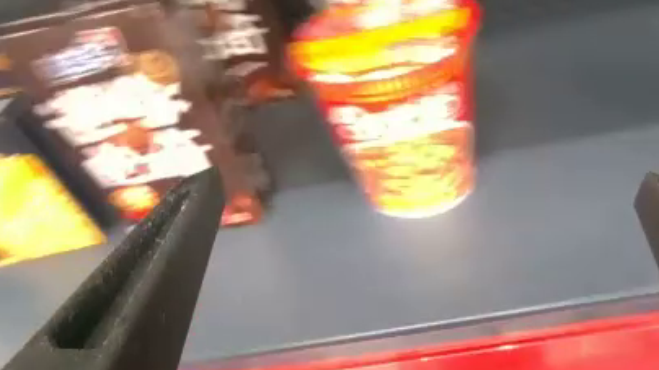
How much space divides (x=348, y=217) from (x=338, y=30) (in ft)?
0.363

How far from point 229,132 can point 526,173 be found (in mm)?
174

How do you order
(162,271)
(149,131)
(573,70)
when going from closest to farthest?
(162,271) → (149,131) → (573,70)

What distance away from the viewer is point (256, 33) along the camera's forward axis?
0.423m

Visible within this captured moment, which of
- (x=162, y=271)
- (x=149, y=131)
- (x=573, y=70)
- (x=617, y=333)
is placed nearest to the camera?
(x=162, y=271)

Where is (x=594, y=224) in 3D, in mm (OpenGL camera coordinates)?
(140, -20, -269)

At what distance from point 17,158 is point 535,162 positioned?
306 mm

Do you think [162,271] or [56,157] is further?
[56,157]

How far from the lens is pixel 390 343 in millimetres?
251

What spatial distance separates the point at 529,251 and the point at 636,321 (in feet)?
0.201

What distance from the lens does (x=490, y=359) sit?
0.786 ft

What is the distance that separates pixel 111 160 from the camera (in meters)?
0.321

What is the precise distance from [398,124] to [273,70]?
0.684ft

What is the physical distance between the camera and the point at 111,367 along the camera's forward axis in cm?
7.6

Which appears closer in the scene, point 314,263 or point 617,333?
point 617,333

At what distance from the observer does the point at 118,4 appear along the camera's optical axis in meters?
0.266

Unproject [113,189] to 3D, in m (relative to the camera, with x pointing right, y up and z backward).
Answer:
(-0.126, -0.004, -0.337)

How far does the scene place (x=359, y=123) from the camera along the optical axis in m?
0.264

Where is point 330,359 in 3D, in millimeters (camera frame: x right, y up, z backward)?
(1, -85, -259)

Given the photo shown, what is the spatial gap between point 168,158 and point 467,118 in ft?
0.546

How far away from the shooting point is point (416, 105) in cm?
25.1

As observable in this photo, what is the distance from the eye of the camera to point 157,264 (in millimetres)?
94

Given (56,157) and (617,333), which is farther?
(56,157)
